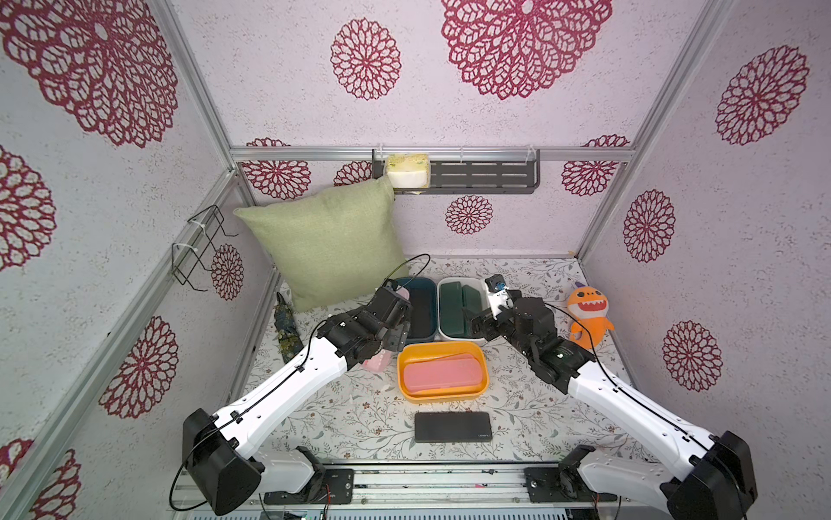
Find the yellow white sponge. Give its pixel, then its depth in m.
(404, 170), 0.917 m
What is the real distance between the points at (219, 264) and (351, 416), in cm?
57.7
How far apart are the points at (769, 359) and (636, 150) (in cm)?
62.5
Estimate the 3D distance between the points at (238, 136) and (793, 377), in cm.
136.8
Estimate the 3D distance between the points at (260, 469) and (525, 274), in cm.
101.5
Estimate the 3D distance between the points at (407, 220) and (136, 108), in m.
0.751
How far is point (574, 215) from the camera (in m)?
1.154
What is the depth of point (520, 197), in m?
1.107
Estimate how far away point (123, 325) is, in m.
0.605
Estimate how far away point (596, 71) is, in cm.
81.0
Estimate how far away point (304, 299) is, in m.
1.048
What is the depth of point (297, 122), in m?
0.898
